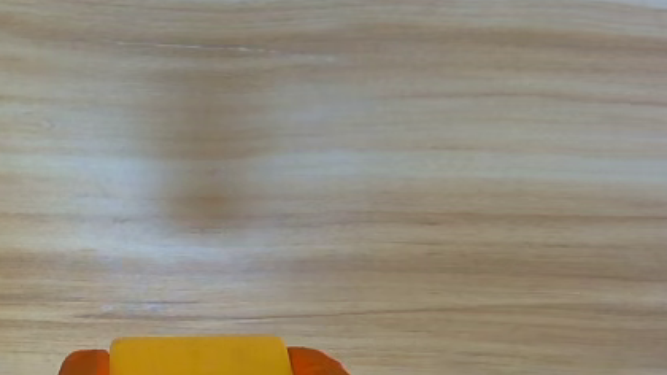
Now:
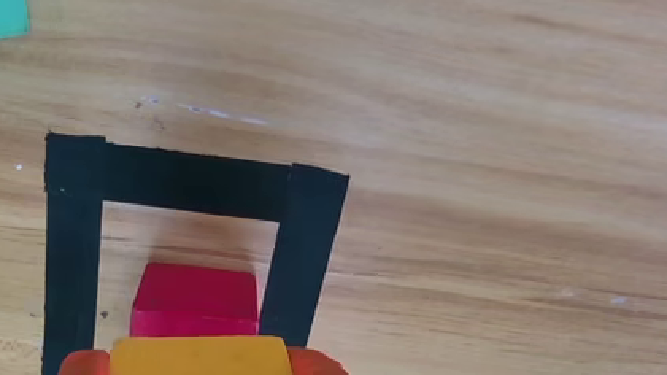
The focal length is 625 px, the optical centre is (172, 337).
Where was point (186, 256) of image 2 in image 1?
out of view
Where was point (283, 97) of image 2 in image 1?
out of view
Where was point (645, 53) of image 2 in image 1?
[70, 109]
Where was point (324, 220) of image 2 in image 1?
out of view
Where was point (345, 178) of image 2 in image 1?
out of view
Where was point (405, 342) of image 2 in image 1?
out of view
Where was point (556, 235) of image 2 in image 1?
[74, 261]
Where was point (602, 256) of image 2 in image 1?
[120, 273]
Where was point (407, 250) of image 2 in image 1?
out of view
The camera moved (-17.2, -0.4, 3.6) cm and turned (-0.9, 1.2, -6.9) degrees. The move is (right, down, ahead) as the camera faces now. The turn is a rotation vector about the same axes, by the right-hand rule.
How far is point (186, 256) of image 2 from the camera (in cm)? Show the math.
In image 1: out of view, so can't triangulate
Estimated depth ≈ 22.6 cm
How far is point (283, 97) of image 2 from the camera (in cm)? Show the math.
In image 1: out of view, so can't triangulate
Estimated depth ≈ 19.8 cm
